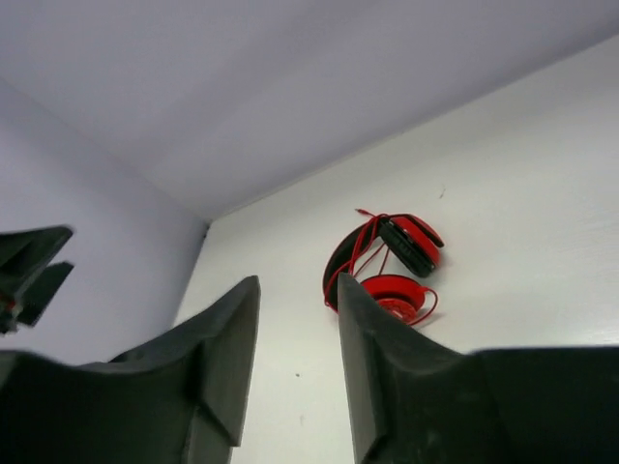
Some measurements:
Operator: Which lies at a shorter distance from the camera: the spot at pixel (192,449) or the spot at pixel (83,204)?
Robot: The spot at pixel (192,449).
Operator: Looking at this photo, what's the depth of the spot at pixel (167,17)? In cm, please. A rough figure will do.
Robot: 63 cm.
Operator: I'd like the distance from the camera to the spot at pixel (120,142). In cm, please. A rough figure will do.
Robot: 88 cm.
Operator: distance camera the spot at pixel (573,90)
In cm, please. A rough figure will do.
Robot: 53 cm.
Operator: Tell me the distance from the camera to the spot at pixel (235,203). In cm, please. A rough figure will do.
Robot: 99 cm.
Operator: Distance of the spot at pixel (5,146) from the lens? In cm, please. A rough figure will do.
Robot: 78 cm.
